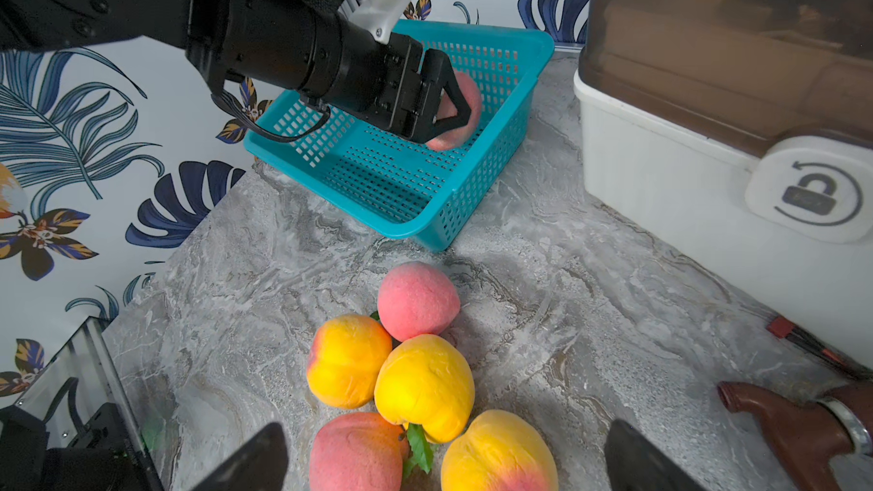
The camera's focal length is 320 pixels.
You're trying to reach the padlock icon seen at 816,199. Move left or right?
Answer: right
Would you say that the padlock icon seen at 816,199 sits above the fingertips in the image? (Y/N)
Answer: Y
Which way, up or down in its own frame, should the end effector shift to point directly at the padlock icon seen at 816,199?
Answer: up
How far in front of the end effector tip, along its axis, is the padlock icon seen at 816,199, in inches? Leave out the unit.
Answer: 3.6
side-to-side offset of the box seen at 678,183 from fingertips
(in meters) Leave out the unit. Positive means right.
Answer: 0.163
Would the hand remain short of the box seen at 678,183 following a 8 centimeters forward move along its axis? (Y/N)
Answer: Y
